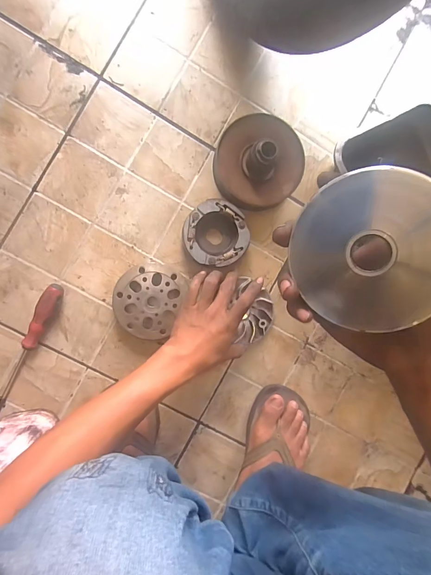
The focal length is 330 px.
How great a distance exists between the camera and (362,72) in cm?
57.1

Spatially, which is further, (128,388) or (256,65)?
(256,65)

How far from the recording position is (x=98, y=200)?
0.513 metres

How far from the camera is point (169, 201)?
0.527m

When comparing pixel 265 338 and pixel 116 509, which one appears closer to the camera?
pixel 116 509

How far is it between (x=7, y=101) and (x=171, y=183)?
0.268 metres

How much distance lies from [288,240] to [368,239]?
0.170 feet

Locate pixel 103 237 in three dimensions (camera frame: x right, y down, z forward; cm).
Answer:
(-17.6, -7.8, 51.4)

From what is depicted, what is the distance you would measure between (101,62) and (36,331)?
0.427 meters

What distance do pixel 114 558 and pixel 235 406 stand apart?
43.3cm

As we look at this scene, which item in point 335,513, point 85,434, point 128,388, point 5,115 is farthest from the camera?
point 5,115

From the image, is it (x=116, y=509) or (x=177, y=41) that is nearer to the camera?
(x=116, y=509)

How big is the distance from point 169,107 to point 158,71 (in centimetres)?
5.8

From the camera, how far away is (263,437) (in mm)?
516

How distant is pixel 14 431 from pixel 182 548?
41.9 centimetres

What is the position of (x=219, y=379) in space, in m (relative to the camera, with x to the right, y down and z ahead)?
(0.007, 0.153, 0.548)

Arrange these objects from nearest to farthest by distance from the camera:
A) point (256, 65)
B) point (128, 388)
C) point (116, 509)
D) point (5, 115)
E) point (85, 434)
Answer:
point (116, 509) < point (85, 434) < point (128, 388) < point (5, 115) < point (256, 65)

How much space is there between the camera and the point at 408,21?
58.3cm

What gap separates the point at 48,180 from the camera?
1.649 ft

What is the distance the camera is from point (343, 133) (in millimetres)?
560

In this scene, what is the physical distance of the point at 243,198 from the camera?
510 mm

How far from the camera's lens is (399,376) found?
264 mm

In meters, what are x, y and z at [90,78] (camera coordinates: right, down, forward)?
(-0.194, -0.324, 0.508)
